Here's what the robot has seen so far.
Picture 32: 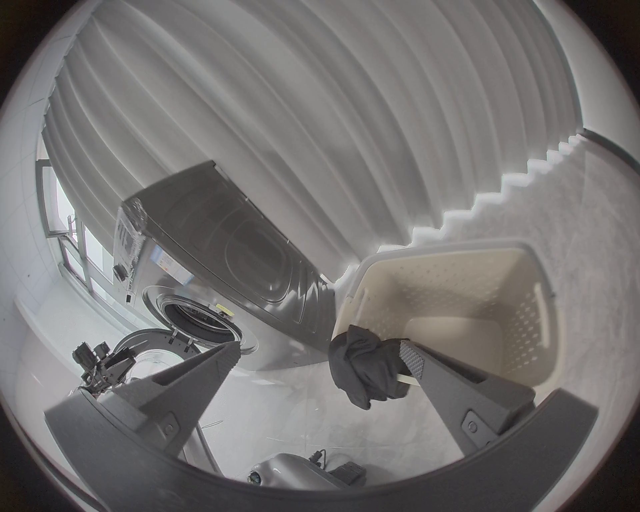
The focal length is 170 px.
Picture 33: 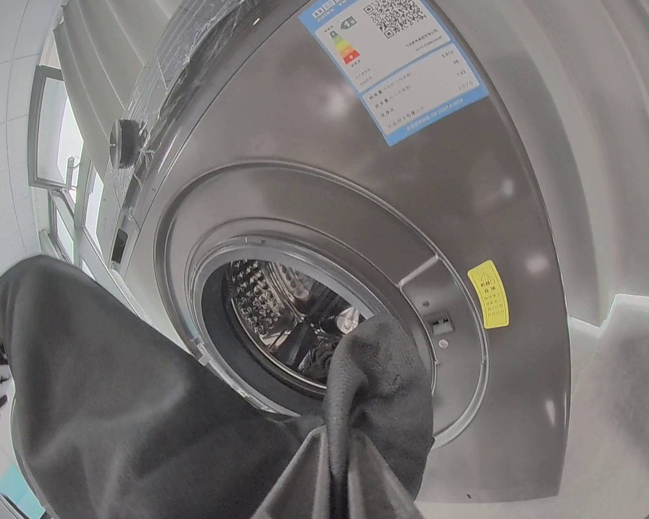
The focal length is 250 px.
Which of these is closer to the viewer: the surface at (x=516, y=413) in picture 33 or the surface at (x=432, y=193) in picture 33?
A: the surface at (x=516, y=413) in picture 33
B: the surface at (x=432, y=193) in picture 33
B

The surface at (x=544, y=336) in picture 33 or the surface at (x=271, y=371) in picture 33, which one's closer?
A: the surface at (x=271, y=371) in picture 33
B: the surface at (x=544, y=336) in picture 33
B

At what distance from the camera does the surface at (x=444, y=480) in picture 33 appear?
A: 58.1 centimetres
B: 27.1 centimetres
B

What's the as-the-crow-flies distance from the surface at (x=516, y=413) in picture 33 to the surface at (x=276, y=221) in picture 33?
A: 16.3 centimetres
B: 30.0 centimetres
B

